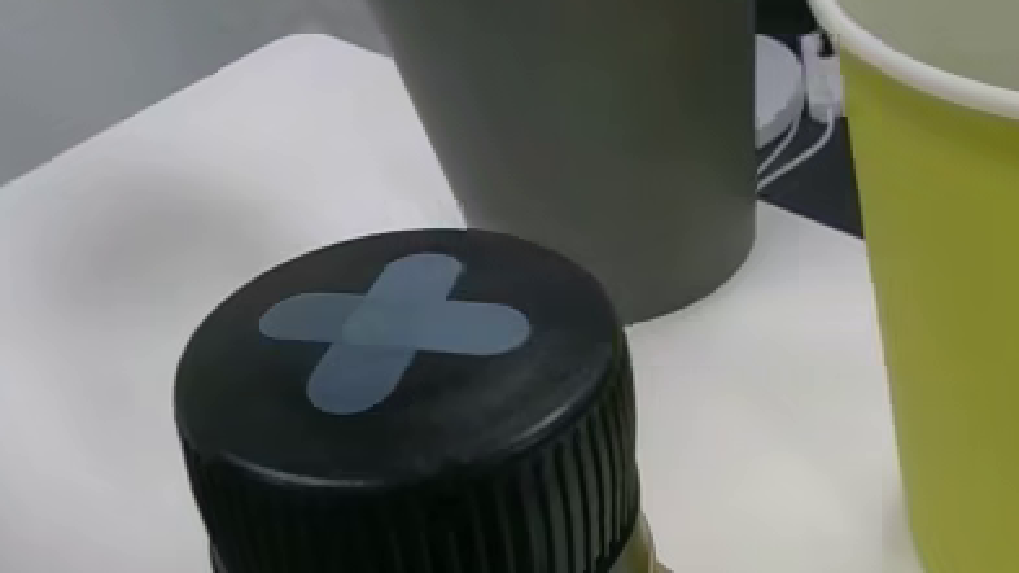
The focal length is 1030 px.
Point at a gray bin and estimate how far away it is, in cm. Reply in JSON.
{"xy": [574, 11], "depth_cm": 41.8}
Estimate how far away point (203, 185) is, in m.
0.819
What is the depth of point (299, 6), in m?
1.962
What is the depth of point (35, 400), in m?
0.645
